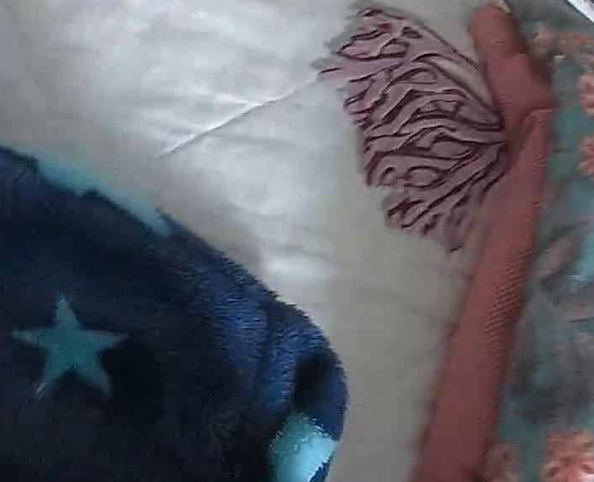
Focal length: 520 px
**Question:** Which lies at a shorter distance from the camera: the surface at (230,16) or the surface at (89,95)?
**Answer:** surface at (89,95)

**Question:** Is the surface at (582,138) more in the foreground than the surface at (255,27)?
**Answer:** Yes.

**Question:** Which sits further from the lens, the surface at (243,57) or the surface at (19,81)?
**Answer:** surface at (243,57)

**Question:** Determine the distance from the surface at (255,27) to the surface at (19,81). Measure in inches. Digits only.
**Answer:** 3.3

